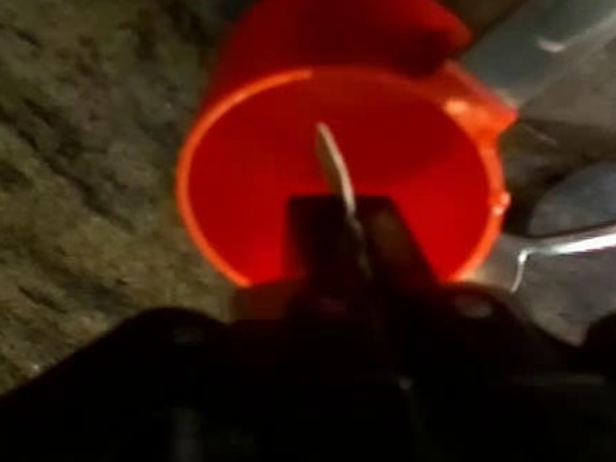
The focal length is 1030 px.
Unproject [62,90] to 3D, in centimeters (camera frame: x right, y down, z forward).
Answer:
(-5.7, -3.3, 23.4)

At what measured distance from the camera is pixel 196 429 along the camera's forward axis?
0.393ft

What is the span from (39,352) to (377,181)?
20.6 cm

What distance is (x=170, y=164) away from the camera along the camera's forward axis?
246 millimetres

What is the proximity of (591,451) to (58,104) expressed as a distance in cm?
17.1

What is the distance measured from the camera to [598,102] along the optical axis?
0.633 feet

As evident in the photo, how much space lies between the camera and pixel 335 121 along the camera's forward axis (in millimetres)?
194

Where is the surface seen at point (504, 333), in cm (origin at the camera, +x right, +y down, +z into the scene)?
(2.3, 1.2, 12.8)

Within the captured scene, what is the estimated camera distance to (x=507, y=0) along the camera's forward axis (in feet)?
0.588

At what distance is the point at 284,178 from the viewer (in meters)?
0.200

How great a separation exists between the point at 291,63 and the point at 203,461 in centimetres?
6.8

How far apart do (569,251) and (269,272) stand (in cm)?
6.0

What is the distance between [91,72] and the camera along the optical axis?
0.225 metres

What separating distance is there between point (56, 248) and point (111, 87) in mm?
84

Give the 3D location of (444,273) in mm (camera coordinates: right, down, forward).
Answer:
(23, 7, 184)

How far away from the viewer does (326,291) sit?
0.440 ft

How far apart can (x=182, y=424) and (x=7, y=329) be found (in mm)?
257

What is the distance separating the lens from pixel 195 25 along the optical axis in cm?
20.4
